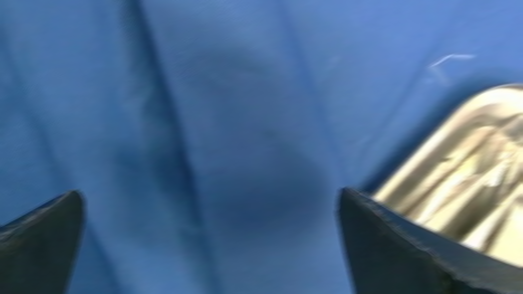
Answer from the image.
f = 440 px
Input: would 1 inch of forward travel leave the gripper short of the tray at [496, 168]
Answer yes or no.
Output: Yes.
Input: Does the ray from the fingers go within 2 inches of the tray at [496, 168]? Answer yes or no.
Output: No.
